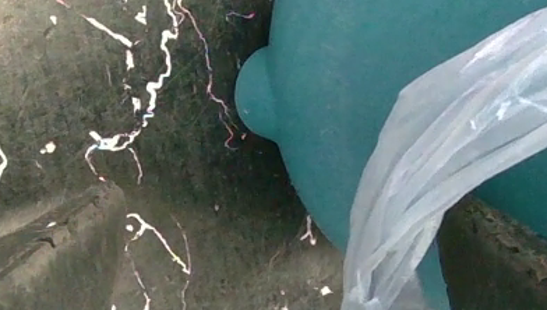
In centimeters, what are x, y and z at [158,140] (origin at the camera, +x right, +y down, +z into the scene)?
(-4.0, -0.5, 21.4)

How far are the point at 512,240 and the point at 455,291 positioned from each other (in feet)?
0.109

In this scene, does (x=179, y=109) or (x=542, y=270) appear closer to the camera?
(x=542, y=270)

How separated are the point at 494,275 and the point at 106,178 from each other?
0.136 m

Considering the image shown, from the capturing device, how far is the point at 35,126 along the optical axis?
185 mm

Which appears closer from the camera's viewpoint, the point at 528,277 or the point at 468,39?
the point at 528,277

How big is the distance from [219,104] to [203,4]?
0.122 ft

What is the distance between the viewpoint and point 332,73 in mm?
167

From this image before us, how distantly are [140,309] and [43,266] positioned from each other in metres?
0.128

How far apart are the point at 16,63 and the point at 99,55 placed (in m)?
0.026

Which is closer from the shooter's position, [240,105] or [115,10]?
[115,10]

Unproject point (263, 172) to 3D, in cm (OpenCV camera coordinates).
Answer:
(-0.4, 0.7, 24.9)

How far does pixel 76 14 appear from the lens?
0.186 meters

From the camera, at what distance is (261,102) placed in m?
0.208

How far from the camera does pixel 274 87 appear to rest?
200 mm

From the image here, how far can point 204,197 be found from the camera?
0.232 metres

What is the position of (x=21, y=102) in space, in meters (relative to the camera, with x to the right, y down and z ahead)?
(-0.075, -0.016, 0.181)

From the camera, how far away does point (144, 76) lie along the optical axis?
20.5 centimetres

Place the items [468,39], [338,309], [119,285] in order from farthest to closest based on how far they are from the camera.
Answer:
[338,309] → [119,285] → [468,39]

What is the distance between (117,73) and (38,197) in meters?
0.047

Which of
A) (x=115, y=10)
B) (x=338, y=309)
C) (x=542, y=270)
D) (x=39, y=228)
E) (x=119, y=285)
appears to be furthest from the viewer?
(x=338, y=309)

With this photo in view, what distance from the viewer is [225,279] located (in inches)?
9.70

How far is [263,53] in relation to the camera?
0.708 feet
